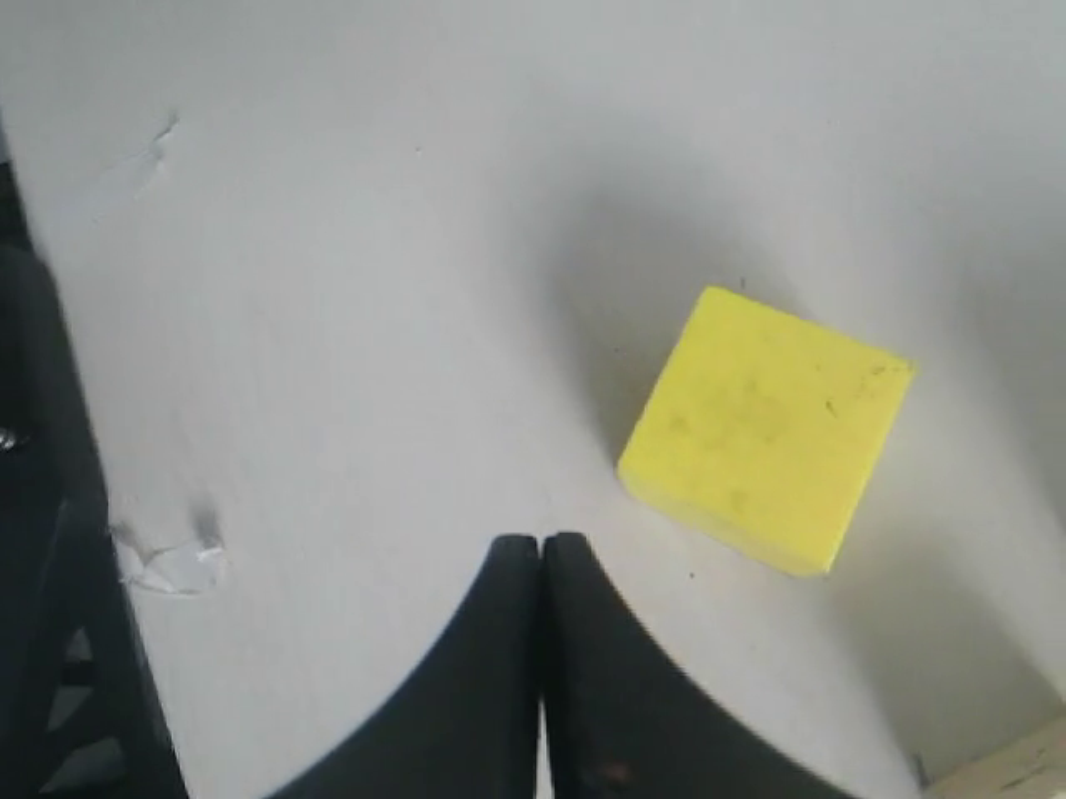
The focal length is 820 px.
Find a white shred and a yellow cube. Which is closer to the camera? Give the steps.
White shred: at (167, 558), depth ≈ 30.8 cm
Yellow cube: at (767, 425), depth ≈ 21.7 cm
Compare the depths: 21.7 < 30.8
Answer: yellow cube
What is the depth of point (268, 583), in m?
0.297
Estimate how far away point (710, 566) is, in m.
0.268
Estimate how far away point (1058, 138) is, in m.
0.283
